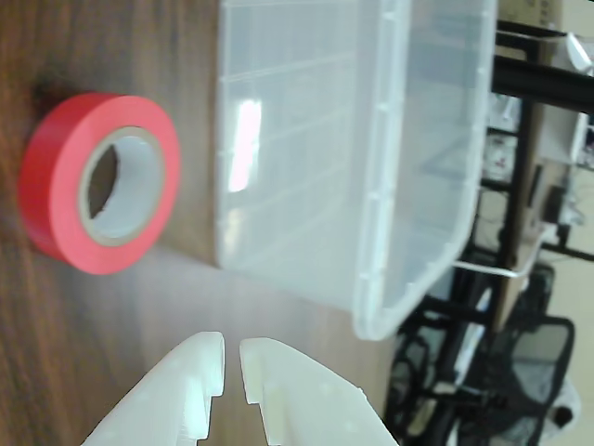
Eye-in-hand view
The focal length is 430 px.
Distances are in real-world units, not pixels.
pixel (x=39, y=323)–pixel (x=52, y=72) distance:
93 mm
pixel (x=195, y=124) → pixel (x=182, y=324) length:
98 mm
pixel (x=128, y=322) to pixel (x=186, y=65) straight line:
117 mm
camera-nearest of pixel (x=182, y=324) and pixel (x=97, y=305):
pixel (x=97, y=305)
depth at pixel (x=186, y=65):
173 mm
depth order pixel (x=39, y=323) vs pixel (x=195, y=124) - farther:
pixel (x=195, y=124)
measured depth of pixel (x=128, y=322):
174 mm
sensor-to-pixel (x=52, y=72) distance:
122 mm
